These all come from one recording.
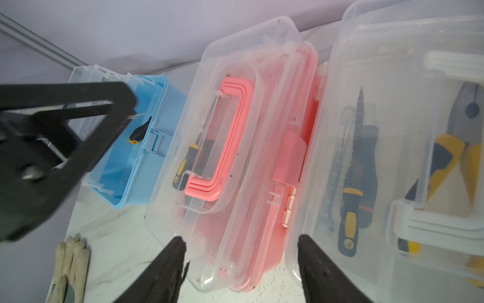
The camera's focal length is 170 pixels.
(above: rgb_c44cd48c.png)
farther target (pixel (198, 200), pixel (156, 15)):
pixel (156, 15)
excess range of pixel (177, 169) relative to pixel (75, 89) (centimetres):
9.7
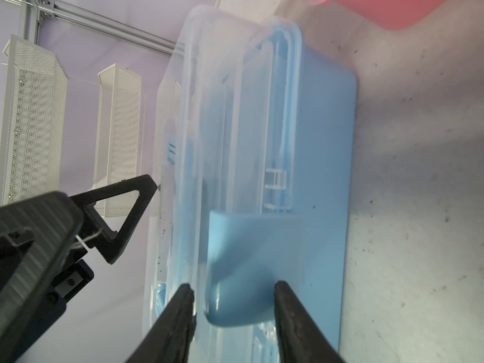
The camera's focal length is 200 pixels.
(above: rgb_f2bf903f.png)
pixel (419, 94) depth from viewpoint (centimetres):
12.6
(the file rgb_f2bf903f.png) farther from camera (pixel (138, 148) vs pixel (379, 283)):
pixel (138, 148)
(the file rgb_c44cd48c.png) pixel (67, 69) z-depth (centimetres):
51.9
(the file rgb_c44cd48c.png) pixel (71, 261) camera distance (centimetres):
43.8
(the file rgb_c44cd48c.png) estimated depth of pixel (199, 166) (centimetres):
19.0
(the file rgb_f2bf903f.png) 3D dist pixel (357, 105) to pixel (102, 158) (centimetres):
58.2
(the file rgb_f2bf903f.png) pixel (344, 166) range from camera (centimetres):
15.6
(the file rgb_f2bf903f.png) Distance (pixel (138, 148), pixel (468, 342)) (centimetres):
58.2
